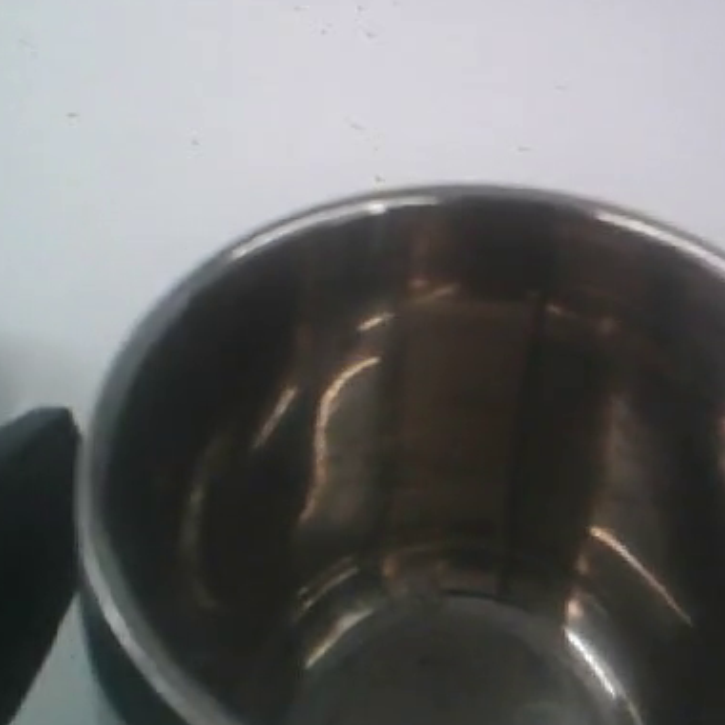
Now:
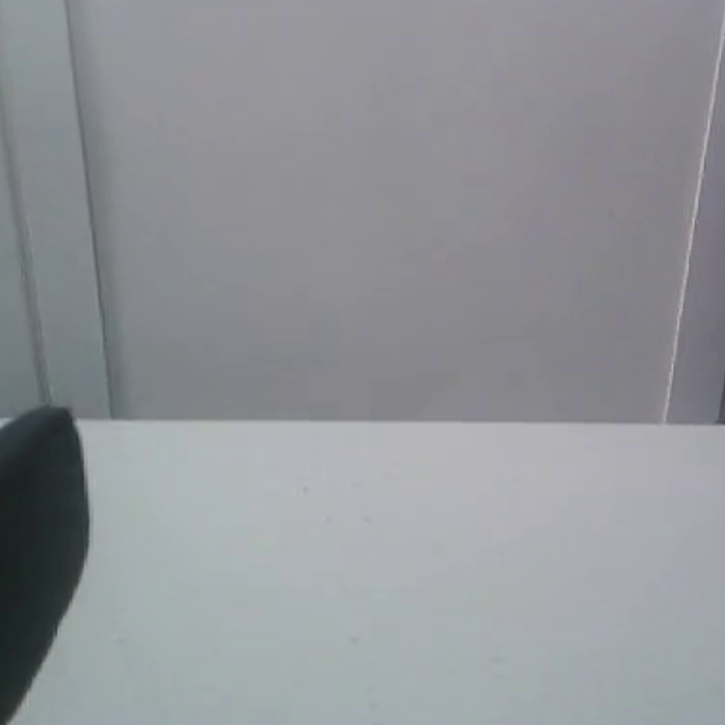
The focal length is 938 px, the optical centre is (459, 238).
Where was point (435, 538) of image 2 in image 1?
[436, 56]
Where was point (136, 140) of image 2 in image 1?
out of view
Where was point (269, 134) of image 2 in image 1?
out of view
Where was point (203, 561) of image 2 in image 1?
[158, 63]
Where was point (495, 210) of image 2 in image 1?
out of view
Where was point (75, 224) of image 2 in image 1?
out of view
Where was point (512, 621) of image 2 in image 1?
[525, 123]
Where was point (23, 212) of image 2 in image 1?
out of view
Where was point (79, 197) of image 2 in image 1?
out of view
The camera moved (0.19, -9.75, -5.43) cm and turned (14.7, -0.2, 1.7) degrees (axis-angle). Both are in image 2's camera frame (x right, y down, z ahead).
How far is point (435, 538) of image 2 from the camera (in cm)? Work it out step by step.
Same point in image 1: (436, 56)
Lens distortion: small
With the camera's turn undone = (436, 56) rotated by (-14.7, 0.2, -1.7) degrees = (438, 300)
Disparity in y = 300 - 538 = -238 px
Pixels from centre = 300 - 238 = 62 px
Depth = (focal length * move down - pixels from centre * move ahead) / disparity = (938 * (-9.75) - 62 * (-5.43)) / (-238) = (-9145.5 - (-336.66)) / (-238) = -8808.84 / (-238) = 37.0 cm
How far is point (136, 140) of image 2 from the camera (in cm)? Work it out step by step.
Same point in image 1: out of view, so can't triangulate
Depth ≈ 71.6 cm
